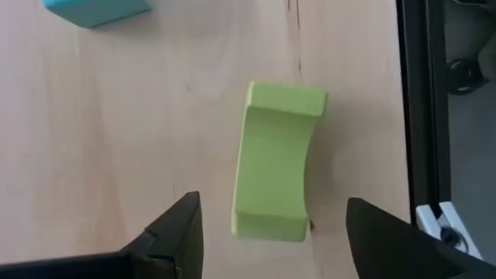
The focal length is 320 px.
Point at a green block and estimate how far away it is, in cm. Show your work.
Location: (274, 163)
Edge pixels: (267, 239), (288, 86)
Size in the image = √((288 - 267)² + (239 - 86)²) = 154 px
Physical size ≈ 5.8 cm
Distance from the camera = focal length · physical size / size in the image = 320 · 5.8 / 154 = 12.1 cm
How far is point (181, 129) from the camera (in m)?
0.139
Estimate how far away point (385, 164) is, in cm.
15.0
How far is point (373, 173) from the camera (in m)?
0.150
